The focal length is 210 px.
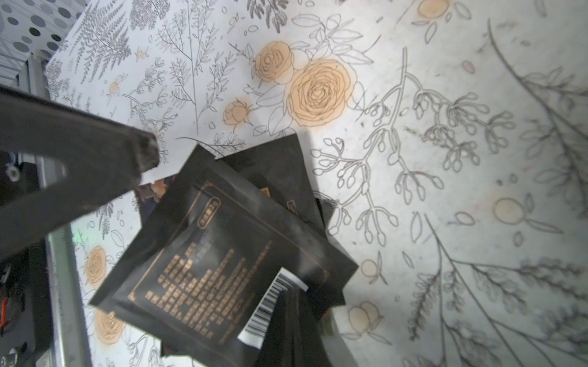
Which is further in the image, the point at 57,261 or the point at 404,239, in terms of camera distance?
the point at 57,261

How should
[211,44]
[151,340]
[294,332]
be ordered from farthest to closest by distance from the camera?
[211,44], [151,340], [294,332]

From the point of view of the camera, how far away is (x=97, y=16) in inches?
10.05

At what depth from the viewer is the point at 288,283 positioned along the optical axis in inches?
3.60

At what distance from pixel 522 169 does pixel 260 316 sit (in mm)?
118

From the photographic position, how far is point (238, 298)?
0.091 metres

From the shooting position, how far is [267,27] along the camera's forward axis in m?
0.141

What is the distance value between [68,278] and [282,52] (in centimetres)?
24.7

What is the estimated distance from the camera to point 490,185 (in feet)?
0.261

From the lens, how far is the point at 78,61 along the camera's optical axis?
25.3 cm

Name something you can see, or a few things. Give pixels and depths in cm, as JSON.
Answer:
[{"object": "top black tea bag", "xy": [216, 254], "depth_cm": 9.0}]

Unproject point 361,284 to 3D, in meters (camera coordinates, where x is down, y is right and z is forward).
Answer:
(0.042, 0.031, 0.091)

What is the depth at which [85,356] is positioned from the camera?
0.153 meters

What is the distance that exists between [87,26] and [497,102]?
16.45 inches

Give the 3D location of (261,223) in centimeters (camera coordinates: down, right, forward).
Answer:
(1.7, -1.3, 9.2)

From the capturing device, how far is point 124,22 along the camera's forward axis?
22.6 cm

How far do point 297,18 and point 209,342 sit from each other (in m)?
0.174

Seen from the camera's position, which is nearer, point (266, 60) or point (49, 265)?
point (266, 60)
